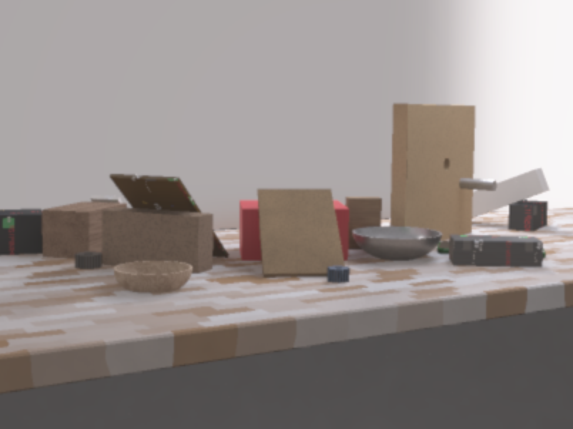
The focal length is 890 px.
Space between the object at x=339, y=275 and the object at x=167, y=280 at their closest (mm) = 150
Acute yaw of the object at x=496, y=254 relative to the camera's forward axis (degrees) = 86
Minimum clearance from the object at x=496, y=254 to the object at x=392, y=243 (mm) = 10
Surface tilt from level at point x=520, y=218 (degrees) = 90
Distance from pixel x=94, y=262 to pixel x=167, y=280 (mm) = 173
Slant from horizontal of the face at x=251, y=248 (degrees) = 90
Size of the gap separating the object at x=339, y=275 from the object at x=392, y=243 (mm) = 110
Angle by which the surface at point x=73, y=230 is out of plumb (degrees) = 0
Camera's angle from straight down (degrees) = 83
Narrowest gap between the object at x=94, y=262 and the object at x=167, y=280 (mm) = 91
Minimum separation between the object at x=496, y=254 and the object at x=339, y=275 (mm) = 168
